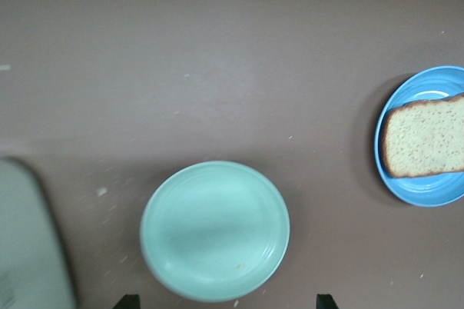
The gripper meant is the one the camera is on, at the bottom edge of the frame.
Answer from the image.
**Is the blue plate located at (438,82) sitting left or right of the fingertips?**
right

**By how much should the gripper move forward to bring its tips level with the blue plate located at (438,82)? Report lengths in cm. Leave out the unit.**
27.9

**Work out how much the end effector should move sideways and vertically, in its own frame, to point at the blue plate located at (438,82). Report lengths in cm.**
right 28.3, up 19.0

